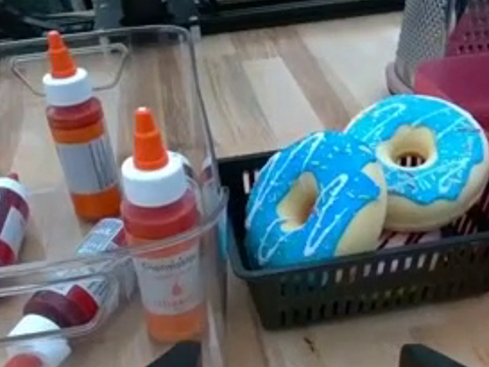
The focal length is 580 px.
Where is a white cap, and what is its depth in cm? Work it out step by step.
Pixel: (153, 187)
Endpoints: (122, 185), (187, 176)
Apparent size = sqrt((187 - 122)**2 + (185 - 176)**2) = 66 px
True size ~ 2.8 cm
Distance = focal length * true size / apparent size = 580 * 2.8 / 66 = 24.6 cm
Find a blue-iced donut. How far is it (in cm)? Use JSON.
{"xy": [316, 203], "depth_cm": 28.4}
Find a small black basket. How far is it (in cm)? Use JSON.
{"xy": [452, 267], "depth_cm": 29.6}
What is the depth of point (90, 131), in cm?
36.0
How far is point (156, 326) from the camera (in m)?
0.292
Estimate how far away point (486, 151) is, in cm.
30.5
